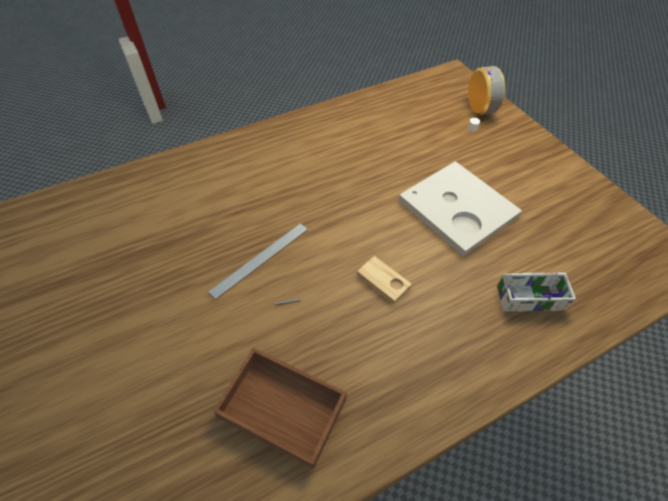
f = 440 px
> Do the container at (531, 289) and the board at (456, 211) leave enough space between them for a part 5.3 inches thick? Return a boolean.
false
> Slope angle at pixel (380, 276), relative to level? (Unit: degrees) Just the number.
0
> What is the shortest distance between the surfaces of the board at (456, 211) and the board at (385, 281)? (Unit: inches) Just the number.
3.9
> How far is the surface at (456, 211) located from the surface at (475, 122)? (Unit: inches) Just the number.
9.0
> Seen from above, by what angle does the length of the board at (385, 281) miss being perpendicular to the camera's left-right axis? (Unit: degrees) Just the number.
46
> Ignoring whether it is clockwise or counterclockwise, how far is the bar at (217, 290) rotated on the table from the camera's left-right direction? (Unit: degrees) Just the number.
46
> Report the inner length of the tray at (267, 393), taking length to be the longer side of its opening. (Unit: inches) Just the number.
4.7
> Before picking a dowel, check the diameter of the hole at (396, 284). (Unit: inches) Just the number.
0.7
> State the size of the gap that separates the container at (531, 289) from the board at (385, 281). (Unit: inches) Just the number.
4.8
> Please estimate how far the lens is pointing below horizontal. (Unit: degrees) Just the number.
53
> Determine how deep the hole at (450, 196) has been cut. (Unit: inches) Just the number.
0.3
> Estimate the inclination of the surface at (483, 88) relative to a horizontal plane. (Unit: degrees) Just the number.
89
